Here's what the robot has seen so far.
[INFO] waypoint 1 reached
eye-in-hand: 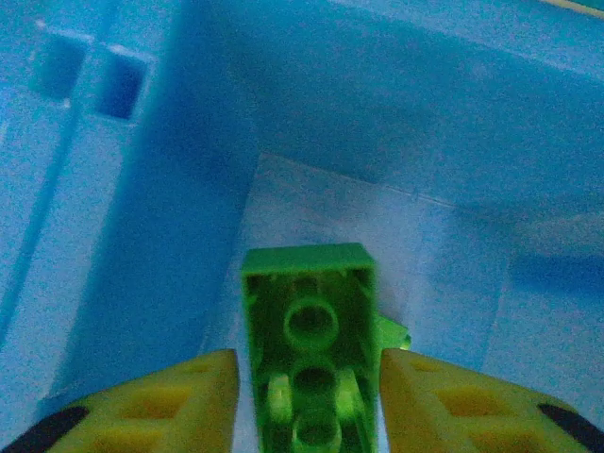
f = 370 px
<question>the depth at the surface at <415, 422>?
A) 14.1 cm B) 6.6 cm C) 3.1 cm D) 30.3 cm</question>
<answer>B</answer>
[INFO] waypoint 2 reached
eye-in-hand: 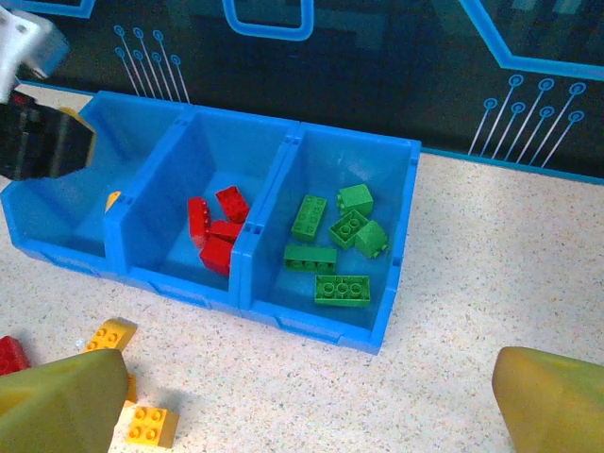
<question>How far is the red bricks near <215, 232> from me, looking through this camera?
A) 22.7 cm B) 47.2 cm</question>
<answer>B</answer>
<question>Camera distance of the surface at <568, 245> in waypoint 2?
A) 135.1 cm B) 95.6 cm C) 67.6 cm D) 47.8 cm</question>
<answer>D</answer>
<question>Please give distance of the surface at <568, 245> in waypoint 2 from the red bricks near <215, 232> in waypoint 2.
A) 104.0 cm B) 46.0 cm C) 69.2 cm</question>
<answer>B</answer>
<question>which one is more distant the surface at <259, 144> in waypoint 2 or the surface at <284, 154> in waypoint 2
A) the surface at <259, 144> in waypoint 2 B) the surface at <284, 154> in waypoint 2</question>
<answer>A</answer>
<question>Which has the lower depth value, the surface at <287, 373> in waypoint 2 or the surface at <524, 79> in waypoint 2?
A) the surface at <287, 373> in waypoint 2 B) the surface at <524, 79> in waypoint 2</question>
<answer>A</answer>
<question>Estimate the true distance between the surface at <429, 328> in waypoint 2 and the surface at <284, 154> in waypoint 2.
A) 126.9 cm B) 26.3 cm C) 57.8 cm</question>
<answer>B</answer>
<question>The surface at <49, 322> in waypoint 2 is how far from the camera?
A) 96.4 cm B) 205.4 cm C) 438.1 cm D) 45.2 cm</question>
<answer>D</answer>
